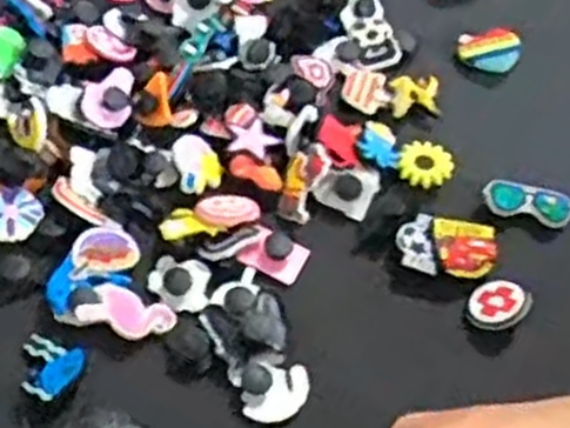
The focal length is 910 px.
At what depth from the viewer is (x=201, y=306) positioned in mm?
361

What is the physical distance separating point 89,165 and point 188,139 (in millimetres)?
45

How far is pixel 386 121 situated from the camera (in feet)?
1.366

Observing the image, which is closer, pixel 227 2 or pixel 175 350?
pixel 175 350

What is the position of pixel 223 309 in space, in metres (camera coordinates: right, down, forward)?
(-0.024, 0.037, 0.355)

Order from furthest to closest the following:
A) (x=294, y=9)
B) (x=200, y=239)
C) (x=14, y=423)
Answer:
(x=294, y=9) → (x=200, y=239) → (x=14, y=423)

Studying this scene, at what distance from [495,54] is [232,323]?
19.8 centimetres

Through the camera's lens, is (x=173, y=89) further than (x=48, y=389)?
Yes

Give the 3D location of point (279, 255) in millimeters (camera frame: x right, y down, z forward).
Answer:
(-3, 17, 376)

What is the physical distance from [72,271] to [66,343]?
2.9 cm

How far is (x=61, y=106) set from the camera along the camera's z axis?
39.0cm

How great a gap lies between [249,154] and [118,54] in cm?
8.6

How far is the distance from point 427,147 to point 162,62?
13.0 cm

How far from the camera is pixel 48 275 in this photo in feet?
1.171

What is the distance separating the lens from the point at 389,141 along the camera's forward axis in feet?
1.330

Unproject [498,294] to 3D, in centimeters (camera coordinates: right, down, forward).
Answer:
(8.4, 3.2, 37.2)

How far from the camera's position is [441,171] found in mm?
403

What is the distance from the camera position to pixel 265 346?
0.347m

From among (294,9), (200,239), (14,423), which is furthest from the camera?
(294,9)

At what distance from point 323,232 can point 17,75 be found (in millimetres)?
155

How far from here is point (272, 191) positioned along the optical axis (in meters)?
0.390

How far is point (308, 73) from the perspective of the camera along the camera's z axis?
42.9 cm

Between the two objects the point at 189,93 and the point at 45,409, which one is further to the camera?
the point at 189,93
